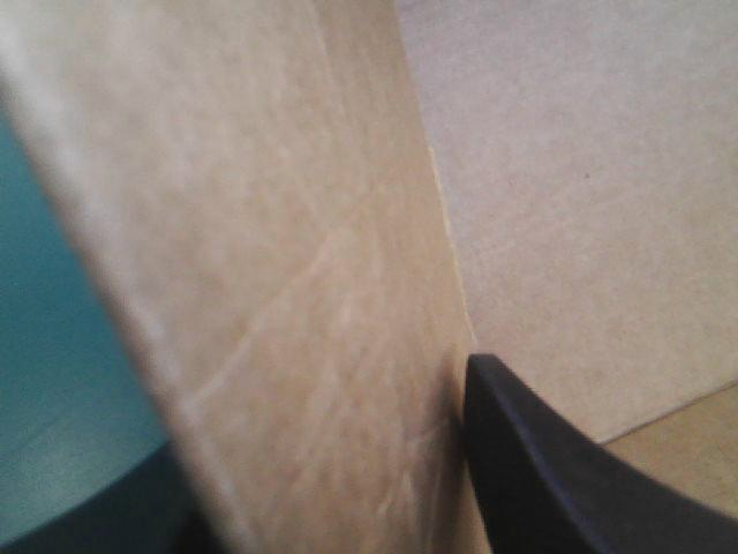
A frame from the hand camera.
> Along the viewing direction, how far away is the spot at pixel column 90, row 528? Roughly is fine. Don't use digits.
Six centimetres
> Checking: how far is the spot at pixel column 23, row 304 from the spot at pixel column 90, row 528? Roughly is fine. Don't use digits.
Twenty-four centimetres
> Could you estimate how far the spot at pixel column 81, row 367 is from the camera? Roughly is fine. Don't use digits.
Twenty-seven centimetres
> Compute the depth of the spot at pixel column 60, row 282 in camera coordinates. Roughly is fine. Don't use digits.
Twenty-seven centimetres
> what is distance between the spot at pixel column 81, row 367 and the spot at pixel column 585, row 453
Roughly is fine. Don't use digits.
Twenty-five centimetres
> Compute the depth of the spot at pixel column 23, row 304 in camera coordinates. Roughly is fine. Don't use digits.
Twenty-seven centimetres
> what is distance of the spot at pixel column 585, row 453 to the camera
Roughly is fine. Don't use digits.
Eight centimetres
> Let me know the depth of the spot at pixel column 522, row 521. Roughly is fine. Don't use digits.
Eight centimetres
